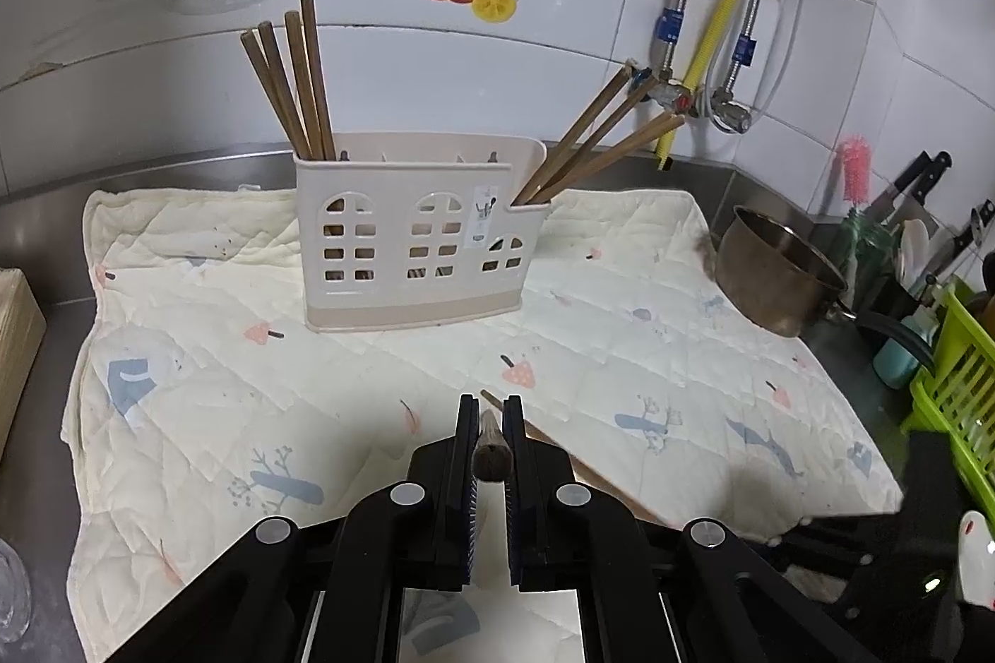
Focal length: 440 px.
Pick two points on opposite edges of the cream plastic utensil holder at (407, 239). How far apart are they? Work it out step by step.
True size ≈ 15.5 cm
Edge pixels: (420, 133), (426, 325)
Apparent size = √((426 − 420)² + (325 − 133)²) = 192 px
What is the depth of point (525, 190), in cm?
31.4
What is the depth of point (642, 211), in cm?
54.4
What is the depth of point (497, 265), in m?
0.354
